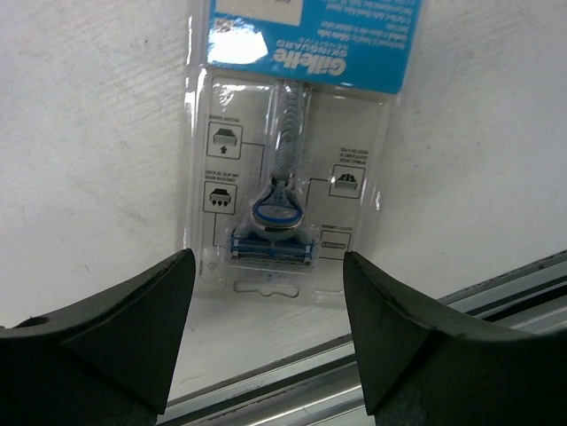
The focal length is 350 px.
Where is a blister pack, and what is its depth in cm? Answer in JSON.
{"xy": [294, 82], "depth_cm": 14.4}
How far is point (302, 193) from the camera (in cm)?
17.7
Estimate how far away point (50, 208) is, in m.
0.17
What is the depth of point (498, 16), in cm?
15.6
